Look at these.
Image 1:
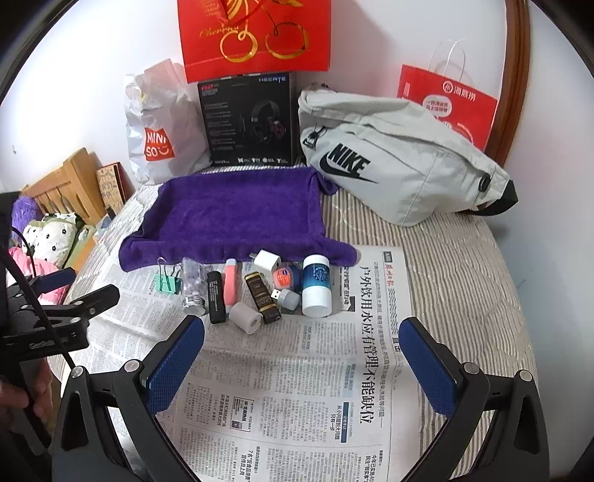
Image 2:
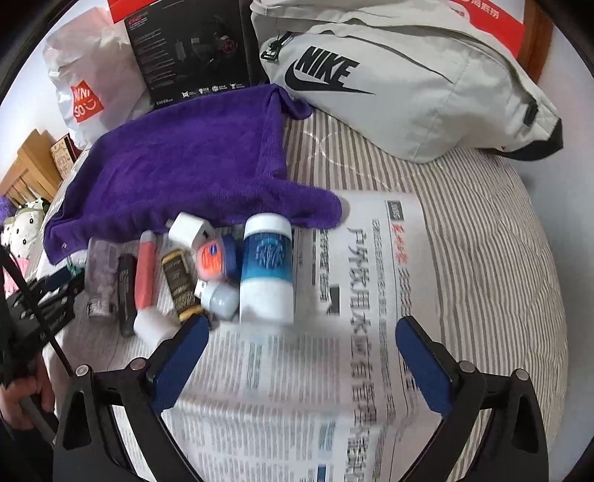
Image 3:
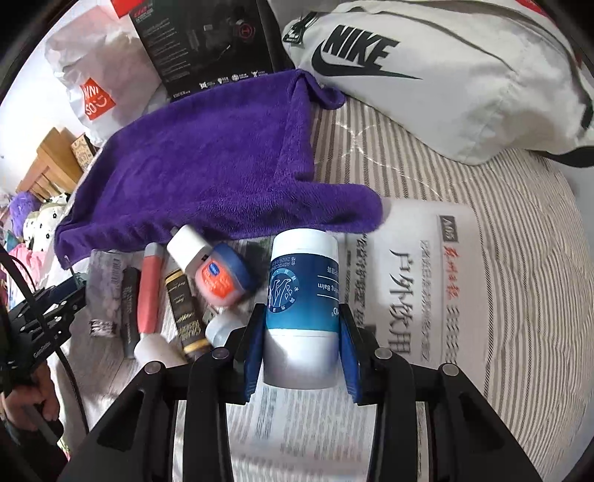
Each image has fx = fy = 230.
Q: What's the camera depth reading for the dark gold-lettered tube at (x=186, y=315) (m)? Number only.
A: 0.137
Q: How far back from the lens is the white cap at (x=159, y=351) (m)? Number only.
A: 0.115
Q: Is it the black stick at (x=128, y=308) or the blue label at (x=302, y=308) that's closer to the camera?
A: blue label
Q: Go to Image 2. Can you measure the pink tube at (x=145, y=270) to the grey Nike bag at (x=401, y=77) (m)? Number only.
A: 0.296
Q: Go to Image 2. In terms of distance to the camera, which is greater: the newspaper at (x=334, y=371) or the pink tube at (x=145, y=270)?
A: pink tube
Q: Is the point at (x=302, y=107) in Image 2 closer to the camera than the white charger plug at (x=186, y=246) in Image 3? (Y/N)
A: N.
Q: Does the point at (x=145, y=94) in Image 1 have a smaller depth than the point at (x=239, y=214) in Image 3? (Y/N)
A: N.
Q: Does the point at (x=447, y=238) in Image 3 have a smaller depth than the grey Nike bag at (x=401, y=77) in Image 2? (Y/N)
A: Y.
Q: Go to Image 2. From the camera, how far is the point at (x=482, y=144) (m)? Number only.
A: 0.184
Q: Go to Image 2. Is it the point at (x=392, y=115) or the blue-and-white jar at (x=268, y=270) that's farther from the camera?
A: point at (x=392, y=115)
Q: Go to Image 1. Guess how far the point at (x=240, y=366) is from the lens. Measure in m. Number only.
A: 0.229
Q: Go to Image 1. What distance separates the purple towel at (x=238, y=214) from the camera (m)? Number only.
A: 0.403
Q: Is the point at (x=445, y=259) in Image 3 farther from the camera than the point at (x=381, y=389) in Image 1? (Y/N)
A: N.
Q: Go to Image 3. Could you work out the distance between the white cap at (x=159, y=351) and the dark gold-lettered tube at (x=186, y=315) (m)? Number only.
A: 0.033
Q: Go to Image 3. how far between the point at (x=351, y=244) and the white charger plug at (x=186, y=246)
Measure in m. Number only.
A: 0.111
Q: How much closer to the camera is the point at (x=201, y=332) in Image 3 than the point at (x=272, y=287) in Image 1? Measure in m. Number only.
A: 0.180
